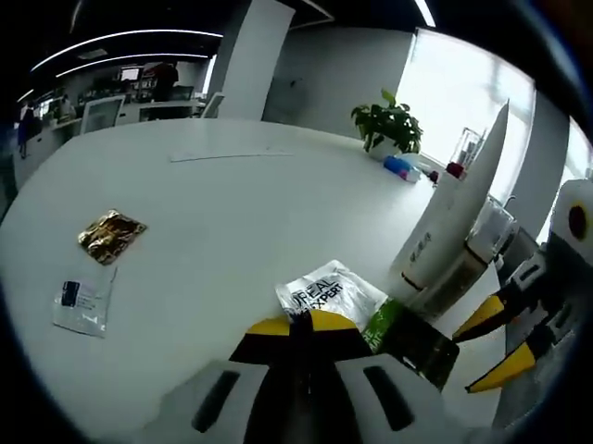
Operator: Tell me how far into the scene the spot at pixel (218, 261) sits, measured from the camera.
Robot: The camera is 0.148 m from the spot at pixel (218, 261).
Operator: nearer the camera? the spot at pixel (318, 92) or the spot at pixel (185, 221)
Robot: The spot at pixel (185, 221) is closest.
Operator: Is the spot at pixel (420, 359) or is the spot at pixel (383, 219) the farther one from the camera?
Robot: I'd go with the spot at pixel (383, 219).
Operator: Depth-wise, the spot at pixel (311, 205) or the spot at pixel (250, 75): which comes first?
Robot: Closer: the spot at pixel (311, 205)
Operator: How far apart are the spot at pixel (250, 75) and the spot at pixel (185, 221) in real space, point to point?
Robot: ~2.926 m
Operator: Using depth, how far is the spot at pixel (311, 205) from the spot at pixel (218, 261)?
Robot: Around 0.159 m, point to point.
